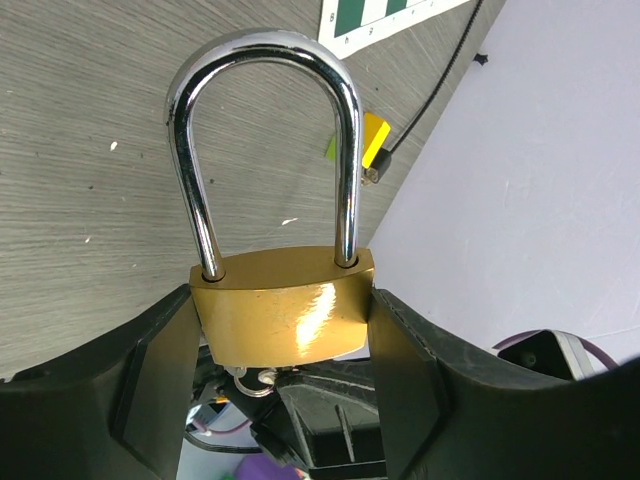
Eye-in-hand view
1. distance point (92, 311) and point (464, 382)
Report lengths in cm. Just the number.
28.9
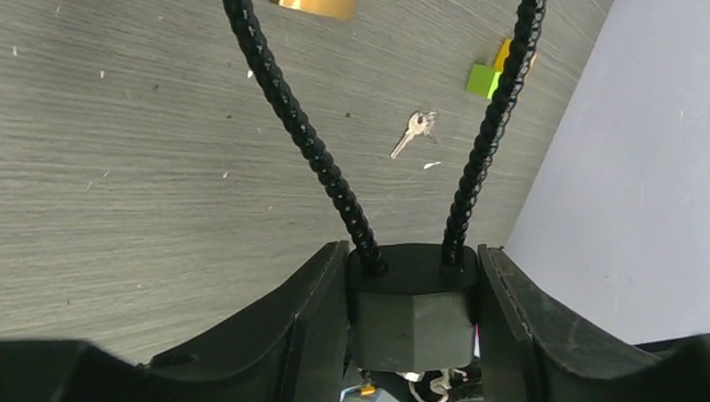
2. distance point (571, 163) and point (552, 54)
Report lengths in cm. Just the number.
20.4
